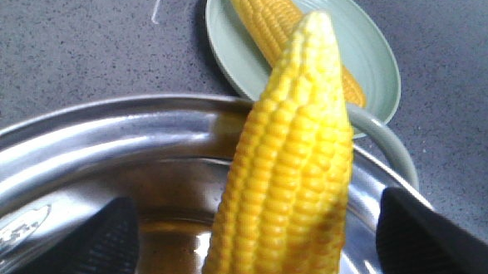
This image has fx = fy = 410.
The fingertips would draw level with the green plate after a forward move of 0.303 m.
Measured from the fingertips, the cob at pixel 270,270 is 0.017 m away.
The sideways correction needed to align the end effector with the green plate is 0.115 m to the right.
